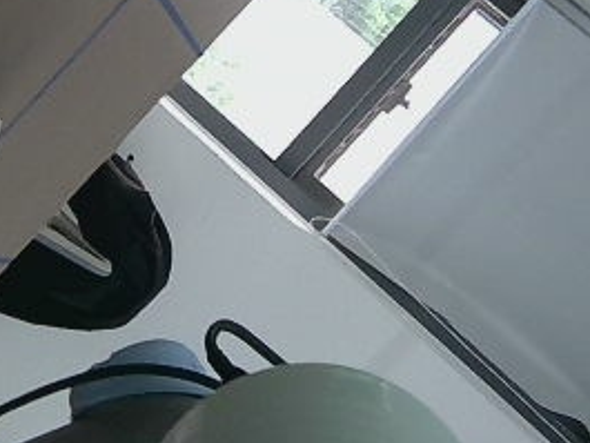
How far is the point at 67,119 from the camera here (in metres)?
1.172

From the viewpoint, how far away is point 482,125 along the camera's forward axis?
2665 mm

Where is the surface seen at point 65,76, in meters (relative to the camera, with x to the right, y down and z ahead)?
(-0.241, -0.152, 1.067)

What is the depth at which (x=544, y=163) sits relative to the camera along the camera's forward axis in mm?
2656

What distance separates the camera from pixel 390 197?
8.808ft

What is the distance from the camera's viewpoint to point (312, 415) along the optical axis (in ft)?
0.551

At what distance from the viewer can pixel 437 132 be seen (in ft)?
8.772

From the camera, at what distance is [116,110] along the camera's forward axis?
129.9cm

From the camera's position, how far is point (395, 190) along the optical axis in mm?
2683

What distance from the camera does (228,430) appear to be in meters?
0.169
